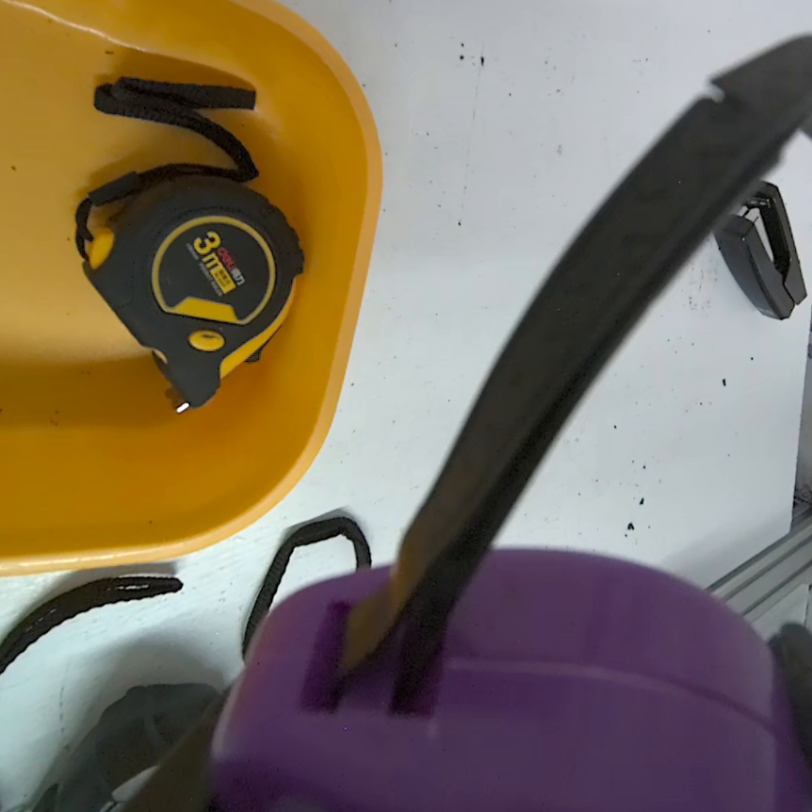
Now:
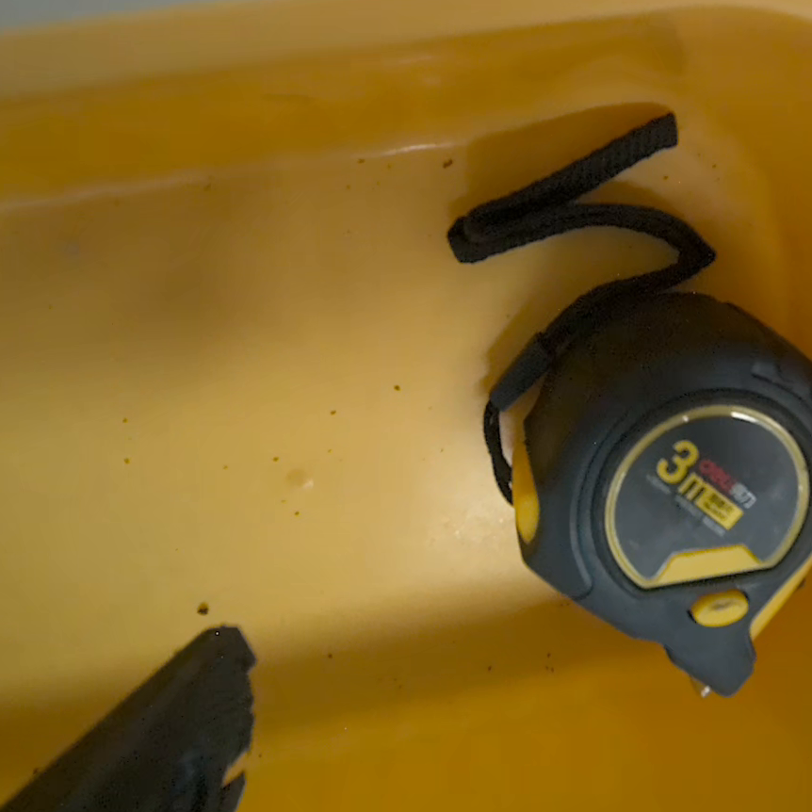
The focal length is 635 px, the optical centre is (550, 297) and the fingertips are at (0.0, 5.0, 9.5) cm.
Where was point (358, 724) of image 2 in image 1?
out of view
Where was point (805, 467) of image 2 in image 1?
[274, 274]
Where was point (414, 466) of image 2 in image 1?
[5, 228]
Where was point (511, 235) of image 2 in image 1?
[140, 106]
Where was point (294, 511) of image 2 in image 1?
out of view
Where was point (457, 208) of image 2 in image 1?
[104, 79]
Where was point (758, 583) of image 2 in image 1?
[232, 332]
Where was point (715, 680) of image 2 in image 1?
[190, 396]
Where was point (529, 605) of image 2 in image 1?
[59, 364]
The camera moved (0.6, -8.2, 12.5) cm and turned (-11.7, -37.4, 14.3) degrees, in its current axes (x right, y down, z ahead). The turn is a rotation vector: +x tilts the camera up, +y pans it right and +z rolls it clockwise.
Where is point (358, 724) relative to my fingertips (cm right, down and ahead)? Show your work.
Match in image 1: out of view, so can't triangulate
Depth ≈ 15.9 cm
Right of the camera ≈ -4.8 cm
Down from the camera ≈ 10.0 cm
Offset = (right, down, depth) − fingertips = (-4.8, 10.0, 15.9) − (0.0, 5.0, 9.5) = (-4.8, 5.0, 6.4) cm
Between the fingers? no
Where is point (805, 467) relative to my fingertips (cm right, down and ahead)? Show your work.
Match in image 1: (274, 274)
Lens distortion: small
With the camera's turn undone = (274, 274) rotated by (11.7, 37.4, -14.3) degrees = (689, 158)
Parallax in y = 158 − 467 = -309 px
Pixels from centre = 158 − 297 = -139 px
Depth = (focal length × move down − pixels from centre × move ahead) ÷ parallax = (635 × (-8.2) − (-139) × 12.5) ÷ (-309) = (-5207 − (-1737.5)) ÷ (-309) = -3469.5 ÷ (-309) = 11.2 cm
Right of the camera ≈ 4.5 cm
Down from the camera ≈ 2.8 cm
Offset = (right, down, depth) − fingertips = (4.5, 2.8, 11.2) − (0.0, 5.0, 9.5) = (4.5, -2.2, 1.7) cm
Between the fingers? no
